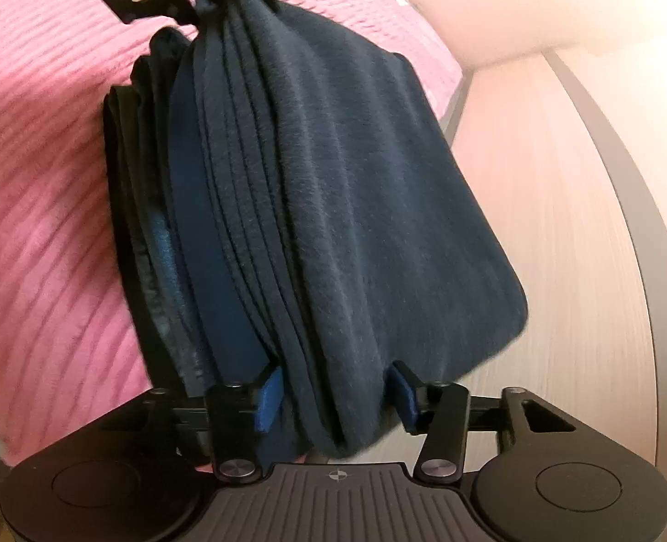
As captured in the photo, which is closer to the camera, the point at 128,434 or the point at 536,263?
the point at 128,434

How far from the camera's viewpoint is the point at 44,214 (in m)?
0.208

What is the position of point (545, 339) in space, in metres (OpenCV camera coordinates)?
(0.223, 0.069, 0.305)

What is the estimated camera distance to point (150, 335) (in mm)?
234

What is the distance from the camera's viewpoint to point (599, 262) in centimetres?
32.4

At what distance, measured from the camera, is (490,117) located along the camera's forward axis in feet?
2.449

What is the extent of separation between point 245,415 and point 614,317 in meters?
0.368

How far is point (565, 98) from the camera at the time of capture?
623 millimetres

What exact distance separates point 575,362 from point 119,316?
414 millimetres

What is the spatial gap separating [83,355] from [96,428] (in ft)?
0.690

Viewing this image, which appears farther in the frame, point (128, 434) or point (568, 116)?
point (568, 116)

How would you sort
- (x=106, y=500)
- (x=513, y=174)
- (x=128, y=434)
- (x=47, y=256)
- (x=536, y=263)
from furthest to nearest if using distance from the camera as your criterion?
(x=513, y=174) → (x=536, y=263) → (x=47, y=256) → (x=128, y=434) → (x=106, y=500)

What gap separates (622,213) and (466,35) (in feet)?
3.352

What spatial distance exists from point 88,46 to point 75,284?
28.1cm

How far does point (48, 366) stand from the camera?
0.616 feet

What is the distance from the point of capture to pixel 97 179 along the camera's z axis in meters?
0.243

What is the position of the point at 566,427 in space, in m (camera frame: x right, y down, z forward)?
(0.057, 0.037, 0.063)

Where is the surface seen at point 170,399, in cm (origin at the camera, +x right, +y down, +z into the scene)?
(-4.5, 3.5, 8.2)

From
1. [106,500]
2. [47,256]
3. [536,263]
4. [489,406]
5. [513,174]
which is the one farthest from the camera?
[513,174]

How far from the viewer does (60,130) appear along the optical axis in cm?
22.1

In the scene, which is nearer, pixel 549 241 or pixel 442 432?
pixel 442 432

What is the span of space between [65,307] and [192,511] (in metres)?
0.253

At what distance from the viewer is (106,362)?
0.222 metres
